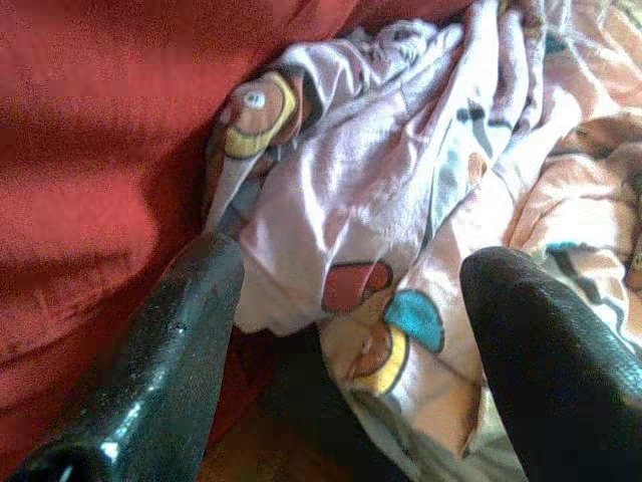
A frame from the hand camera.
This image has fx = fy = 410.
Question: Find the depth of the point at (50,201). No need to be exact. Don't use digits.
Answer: one hundred fifty-one millimetres

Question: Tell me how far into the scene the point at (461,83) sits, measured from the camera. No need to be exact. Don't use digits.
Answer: three hundred fifty-one millimetres

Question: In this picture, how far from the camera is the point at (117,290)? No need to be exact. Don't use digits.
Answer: two hundred forty-eight millimetres

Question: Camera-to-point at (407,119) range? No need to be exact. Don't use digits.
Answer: three hundred twenty millimetres

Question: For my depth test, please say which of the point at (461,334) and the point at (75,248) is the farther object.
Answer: the point at (461,334)

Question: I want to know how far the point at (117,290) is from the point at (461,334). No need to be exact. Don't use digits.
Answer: two hundred twenty-five millimetres

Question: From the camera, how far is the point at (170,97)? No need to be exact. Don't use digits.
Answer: one hundred sixty-seven millimetres

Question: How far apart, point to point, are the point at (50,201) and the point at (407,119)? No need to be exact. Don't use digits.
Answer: two hundred fifty-three millimetres

